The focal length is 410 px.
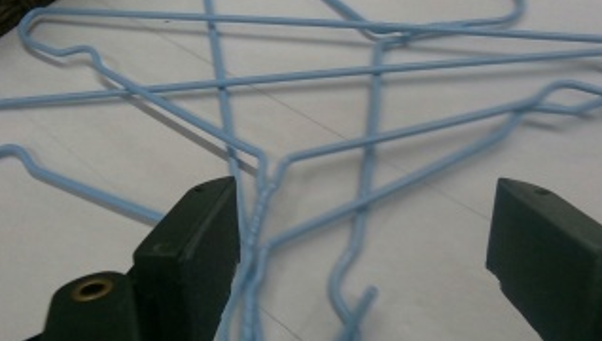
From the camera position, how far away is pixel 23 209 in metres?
0.22

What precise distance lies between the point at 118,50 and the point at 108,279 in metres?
0.24

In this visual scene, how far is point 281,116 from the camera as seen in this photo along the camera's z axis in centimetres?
22.8

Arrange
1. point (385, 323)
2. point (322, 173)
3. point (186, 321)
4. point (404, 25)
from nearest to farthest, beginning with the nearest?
1. point (186, 321)
2. point (385, 323)
3. point (322, 173)
4. point (404, 25)

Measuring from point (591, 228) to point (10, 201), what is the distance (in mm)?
251

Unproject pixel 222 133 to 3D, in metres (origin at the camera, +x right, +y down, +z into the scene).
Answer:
(-0.040, -0.019, 0.215)

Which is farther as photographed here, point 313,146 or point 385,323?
point 313,146

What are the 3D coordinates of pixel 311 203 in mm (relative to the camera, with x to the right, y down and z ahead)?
(5, 16, 197)

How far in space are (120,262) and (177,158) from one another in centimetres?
5.9

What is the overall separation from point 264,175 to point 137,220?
65mm

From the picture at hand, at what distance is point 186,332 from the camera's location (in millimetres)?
71

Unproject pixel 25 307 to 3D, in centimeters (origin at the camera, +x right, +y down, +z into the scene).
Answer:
(-12.2, 6.1, 18.6)

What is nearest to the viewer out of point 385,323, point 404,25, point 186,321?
point 186,321

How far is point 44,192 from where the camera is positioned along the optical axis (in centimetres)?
22.0

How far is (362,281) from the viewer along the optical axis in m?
0.17

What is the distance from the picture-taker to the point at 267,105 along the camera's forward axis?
0.23 metres

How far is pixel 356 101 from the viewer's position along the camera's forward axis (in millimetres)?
228

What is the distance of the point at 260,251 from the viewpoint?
186 millimetres

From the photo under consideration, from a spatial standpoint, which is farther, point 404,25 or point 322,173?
point 404,25

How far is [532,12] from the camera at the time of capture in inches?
9.85

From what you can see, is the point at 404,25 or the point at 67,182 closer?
the point at 67,182

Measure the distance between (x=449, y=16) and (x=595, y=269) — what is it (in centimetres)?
22.8

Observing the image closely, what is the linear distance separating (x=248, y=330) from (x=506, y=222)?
0.12 m
